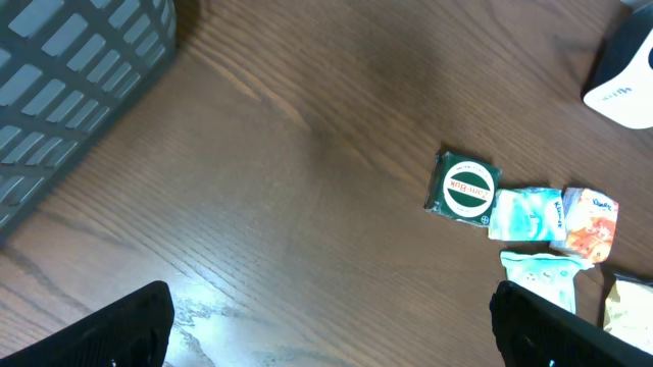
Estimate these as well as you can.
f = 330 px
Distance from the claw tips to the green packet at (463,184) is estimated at 0.273 metres.
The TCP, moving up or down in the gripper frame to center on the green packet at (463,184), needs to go 0.073 metres down.
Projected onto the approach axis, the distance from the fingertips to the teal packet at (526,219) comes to 0.212 metres.
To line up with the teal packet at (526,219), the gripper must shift right.
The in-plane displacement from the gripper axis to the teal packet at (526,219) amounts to 0.200 metres right and 0.106 metres down.
